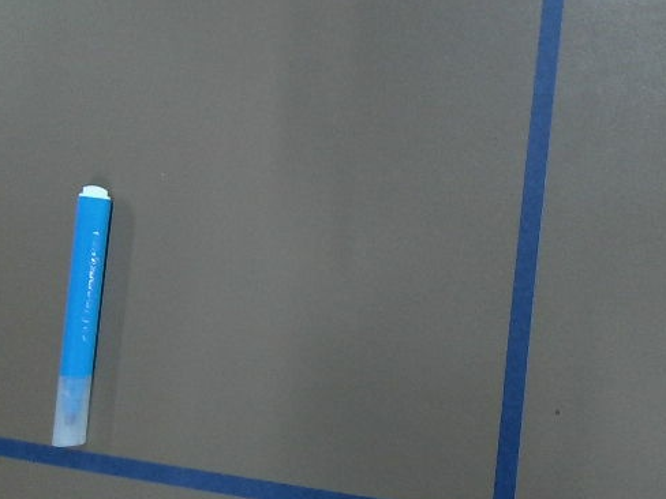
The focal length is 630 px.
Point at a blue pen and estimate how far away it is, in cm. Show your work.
Position in the image: (94, 203)
Edge pixels: (68, 444), (96, 186)
Apparent size = √((96 − 68)² + (444 − 186)²) = 260 px
Actual size ≈ 13.5 cm
Depth = focal length × actual size / apparent size = 630 × 13.5 / 260 = 32.7 cm
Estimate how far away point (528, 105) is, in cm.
30.7
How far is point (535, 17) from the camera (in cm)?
31.0
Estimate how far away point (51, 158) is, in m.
0.346
